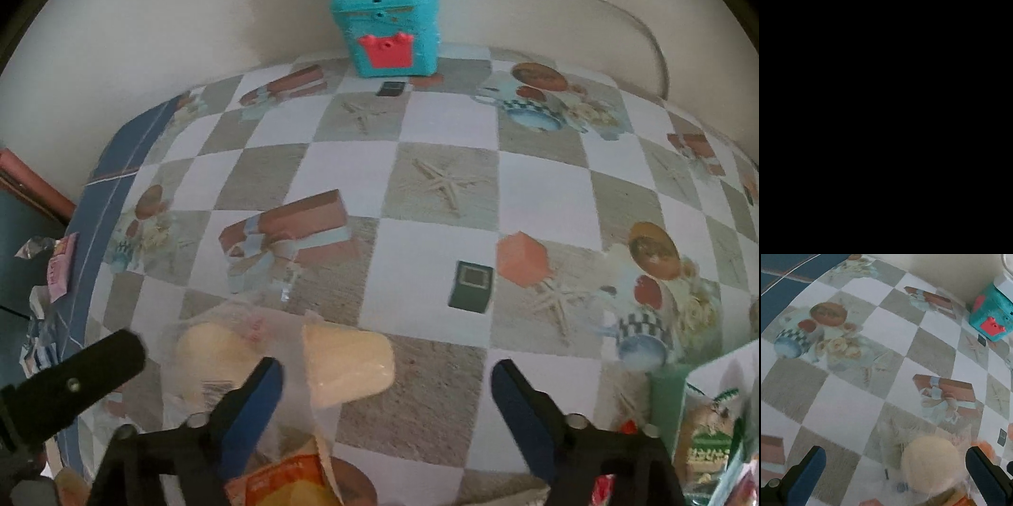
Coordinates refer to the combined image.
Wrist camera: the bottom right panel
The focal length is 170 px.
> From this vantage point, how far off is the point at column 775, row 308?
It's about 18.5 centimetres away.
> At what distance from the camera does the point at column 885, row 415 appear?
The camera is 17.1 centimetres from the point at column 885, row 415.
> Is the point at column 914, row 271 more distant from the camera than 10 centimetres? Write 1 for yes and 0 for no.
1
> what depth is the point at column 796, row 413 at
It's about 14.8 centimetres away.
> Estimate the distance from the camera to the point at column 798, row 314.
Roughly 18.9 centimetres from the viewpoint.
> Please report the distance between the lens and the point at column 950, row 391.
It's 20.3 centimetres away.
